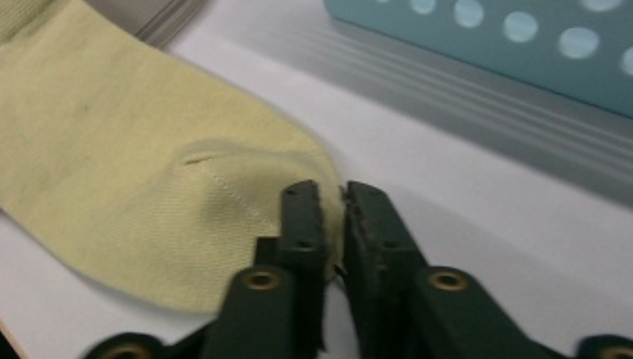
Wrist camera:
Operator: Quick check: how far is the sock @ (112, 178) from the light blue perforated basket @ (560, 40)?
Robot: 13.5 cm.
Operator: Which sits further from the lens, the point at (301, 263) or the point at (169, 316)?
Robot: The point at (169, 316).
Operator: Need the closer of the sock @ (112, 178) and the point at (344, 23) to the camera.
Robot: The sock @ (112, 178).
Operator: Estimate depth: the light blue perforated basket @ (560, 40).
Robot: 11.3 cm.
